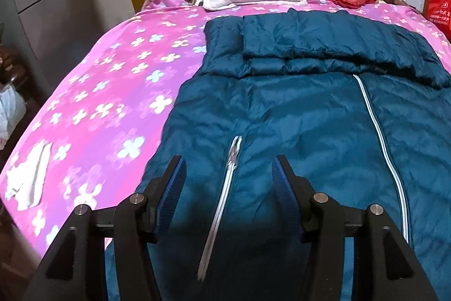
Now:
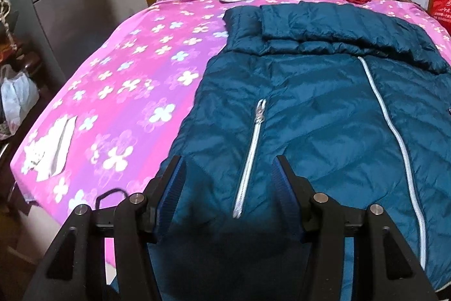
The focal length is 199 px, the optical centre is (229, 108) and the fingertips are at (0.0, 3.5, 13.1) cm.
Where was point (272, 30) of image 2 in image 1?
[254, 47]
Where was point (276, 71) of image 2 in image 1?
[256, 99]
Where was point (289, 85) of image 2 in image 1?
[271, 118]
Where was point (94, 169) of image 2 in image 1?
[66, 206]
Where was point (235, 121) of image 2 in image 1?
[204, 166]
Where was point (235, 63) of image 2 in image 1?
[209, 89]
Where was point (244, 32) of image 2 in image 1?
[222, 49]
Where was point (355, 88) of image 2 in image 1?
[350, 118]
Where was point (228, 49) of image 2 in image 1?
[203, 72]
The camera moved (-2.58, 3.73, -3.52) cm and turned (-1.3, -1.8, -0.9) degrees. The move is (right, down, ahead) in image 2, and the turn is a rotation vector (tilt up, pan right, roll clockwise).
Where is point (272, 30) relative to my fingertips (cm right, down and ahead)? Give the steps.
Match in image 1: (254, 47)
Lens distortion: too large to triangulate
Depth ≈ 32.3 cm
Right of the camera ≈ 7.4 cm
Down from the camera ≈ -13.5 cm
From the fingertips = (right, down, depth) - fingertips = (7.4, -13.5, 32.3) - (0.0, 3.5, 13.1) = (7.4, -17.0, 19.2) cm
Would closing now pinch that exact spot? no
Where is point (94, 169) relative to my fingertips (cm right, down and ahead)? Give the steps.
Match in image 1: (66, 206)
Lens distortion: too large to triangulate
Depth ≈ 21.4 cm
Right of the camera ≈ -18.4 cm
Down from the camera ≈ 8.3 cm
From the fingertips = (right, down, depth) - fingertips = (-18.4, 8.3, 21.4) - (0.0, 3.5, 13.1) = (-18.4, 4.8, 8.3) cm
Would closing now pinch that exact spot? no
